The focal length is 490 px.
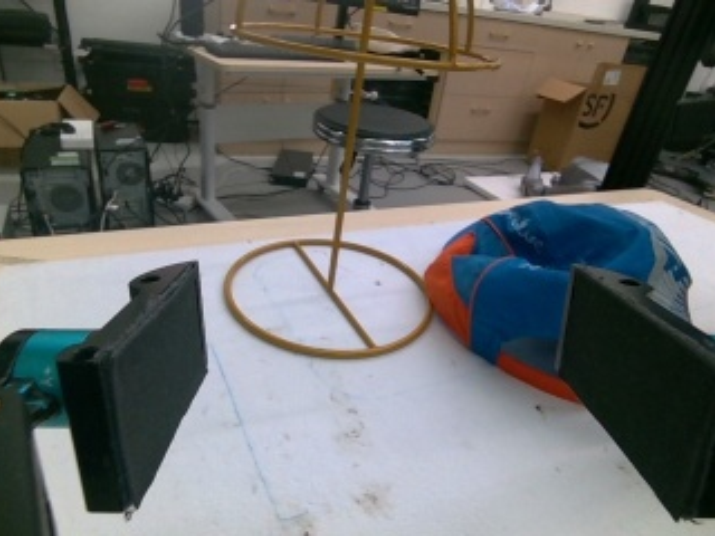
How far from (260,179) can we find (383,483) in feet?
7.378

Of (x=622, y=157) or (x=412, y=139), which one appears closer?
(x=412, y=139)

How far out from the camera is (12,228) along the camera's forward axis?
1421 millimetres

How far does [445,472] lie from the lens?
9.83 inches

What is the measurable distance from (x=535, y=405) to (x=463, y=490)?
0.086 meters

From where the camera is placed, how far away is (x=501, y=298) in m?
0.307

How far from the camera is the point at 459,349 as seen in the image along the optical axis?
1.119 ft

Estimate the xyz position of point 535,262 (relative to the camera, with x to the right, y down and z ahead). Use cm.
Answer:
(13.3, -0.4, 36.9)

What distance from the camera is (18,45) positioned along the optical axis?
2321 mm

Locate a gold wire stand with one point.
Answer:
(345, 168)

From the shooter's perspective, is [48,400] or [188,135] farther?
[188,135]

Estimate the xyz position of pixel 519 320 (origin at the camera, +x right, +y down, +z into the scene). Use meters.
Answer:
(0.099, 0.032, 0.302)

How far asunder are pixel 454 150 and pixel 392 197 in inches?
39.03

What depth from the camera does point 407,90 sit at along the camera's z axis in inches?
117.96

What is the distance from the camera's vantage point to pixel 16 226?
4.696ft

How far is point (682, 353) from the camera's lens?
0.228 ft

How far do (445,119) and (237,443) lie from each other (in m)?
3.068

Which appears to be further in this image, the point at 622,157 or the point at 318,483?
the point at 622,157
